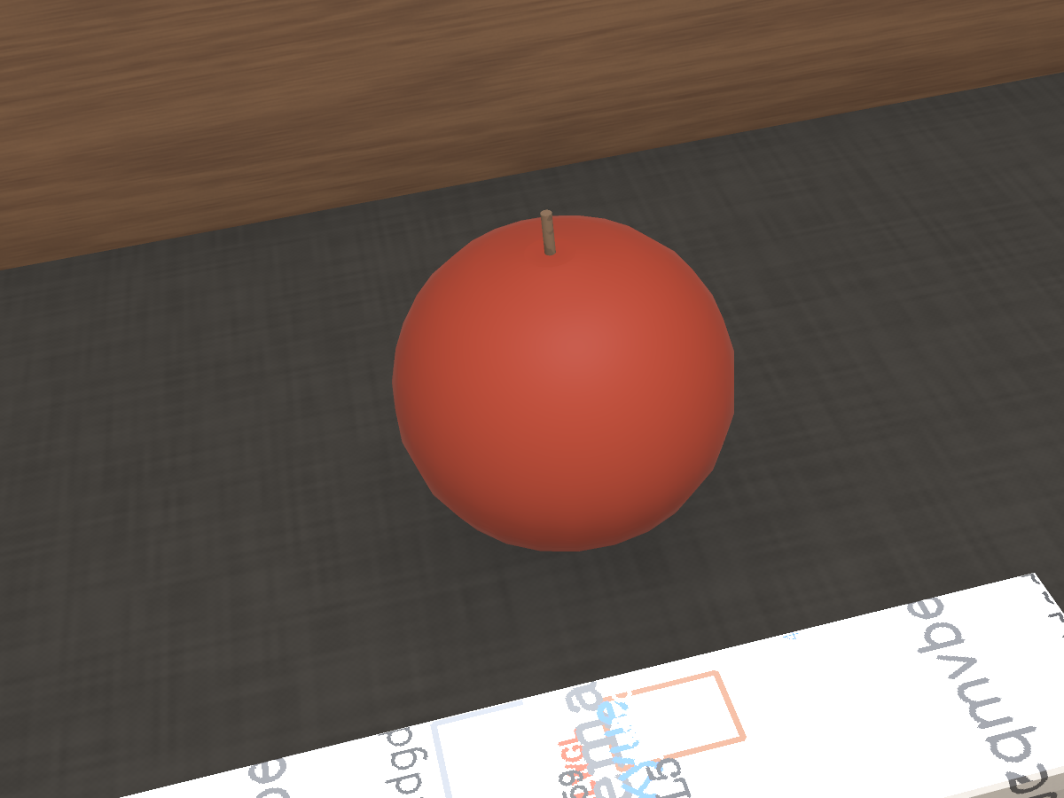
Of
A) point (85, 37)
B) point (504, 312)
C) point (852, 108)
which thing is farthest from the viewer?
point (852, 108)

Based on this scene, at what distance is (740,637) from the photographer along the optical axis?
1.020ft

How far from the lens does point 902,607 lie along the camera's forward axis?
0.866 ft

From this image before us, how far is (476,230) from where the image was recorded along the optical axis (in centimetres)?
45.0

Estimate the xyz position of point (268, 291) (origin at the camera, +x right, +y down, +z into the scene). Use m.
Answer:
(-0.083, -0.034, 0.435)

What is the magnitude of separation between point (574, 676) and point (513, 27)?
23.1 centimetres

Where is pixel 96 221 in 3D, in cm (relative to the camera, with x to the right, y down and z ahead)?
(-14.6, -6.0, 46.2)

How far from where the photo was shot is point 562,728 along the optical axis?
0.250m

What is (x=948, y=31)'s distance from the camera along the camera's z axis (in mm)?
481

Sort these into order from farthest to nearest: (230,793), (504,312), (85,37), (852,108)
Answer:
(852,108), (85,37), (504,312), (230,793)

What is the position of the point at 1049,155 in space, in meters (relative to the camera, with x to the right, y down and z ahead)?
(0.169, -0.080, 0.452)

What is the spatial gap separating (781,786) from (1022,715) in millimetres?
45

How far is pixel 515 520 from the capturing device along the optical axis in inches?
11.97

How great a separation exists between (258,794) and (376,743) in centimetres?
2.2

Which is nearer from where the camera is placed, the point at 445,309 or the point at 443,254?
the point at 445,309

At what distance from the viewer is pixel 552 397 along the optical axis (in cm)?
28.7

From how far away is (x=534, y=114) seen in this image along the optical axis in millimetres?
470

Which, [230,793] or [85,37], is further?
[85,37]

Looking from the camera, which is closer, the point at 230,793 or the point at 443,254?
the point at 230,793

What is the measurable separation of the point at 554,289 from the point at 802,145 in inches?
8.15

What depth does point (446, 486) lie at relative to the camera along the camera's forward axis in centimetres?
30.8

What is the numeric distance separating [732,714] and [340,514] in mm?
138
